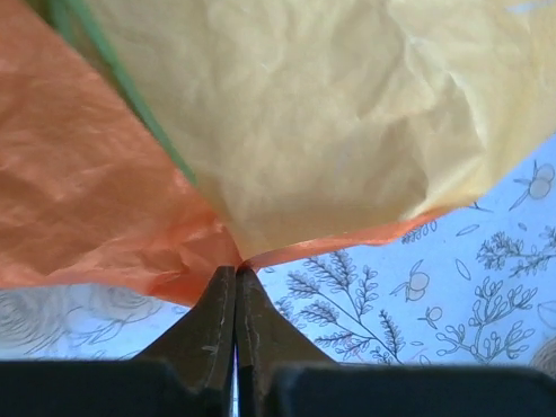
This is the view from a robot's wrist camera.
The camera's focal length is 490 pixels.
In this image, the spot at pixel 541,322 is behind the spot at pixel 58,305 by roughly 7.9 centimeters.
In this image, the spot at pixel 554,76 is behind the spot at pixel 302,145 by roughly 2.9 centimeters.
The spot at pixel 312,3 has a depth from the camera of 16.2 centimeters.
The spot at pixel 77,188 lies at roughly 15.2 centimeters from the camera.
In camera coordinates, the spot at pixel 387,239 has a depth of 19.7 centimeters.
Going straight from the spot at pixel 541,322 to the spot at pixel 302,145 covers 15.9 centimeters.
